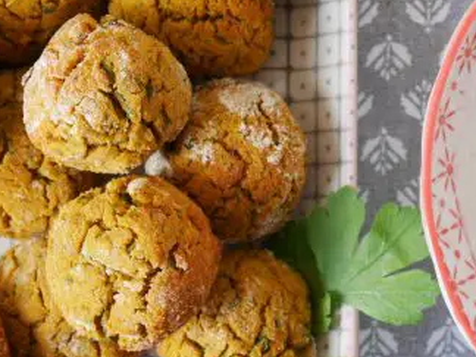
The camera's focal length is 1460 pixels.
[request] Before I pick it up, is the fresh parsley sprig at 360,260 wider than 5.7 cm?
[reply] No
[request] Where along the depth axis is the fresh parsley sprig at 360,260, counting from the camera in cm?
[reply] 36.4
